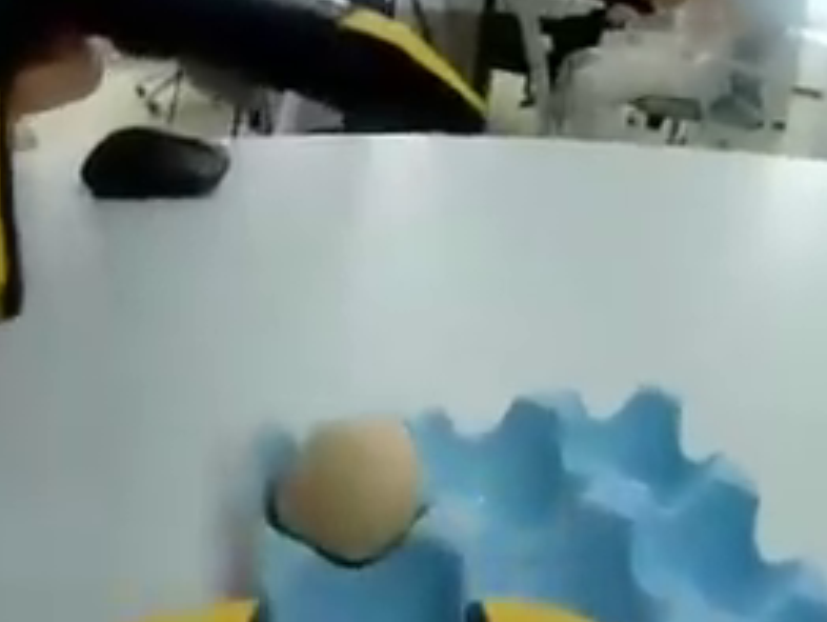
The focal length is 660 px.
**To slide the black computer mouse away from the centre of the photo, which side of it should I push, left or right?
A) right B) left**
A)

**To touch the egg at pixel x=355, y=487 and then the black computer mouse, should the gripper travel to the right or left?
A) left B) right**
A)

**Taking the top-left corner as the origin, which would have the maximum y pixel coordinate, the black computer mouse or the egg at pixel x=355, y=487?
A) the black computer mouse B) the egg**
B)

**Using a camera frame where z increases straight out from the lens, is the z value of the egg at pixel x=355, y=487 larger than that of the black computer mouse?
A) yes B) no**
B)

